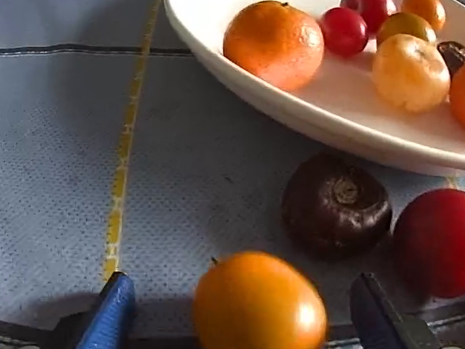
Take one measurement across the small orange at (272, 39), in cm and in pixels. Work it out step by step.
Actual size ≈ 4.4 cm
Edges: (233, 18), (319, 65)
Apparent size = √((319 - 233)² + (65 - 18)²) = 98 px
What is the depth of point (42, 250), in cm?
12.8
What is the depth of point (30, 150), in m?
0.156
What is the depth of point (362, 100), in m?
0.192
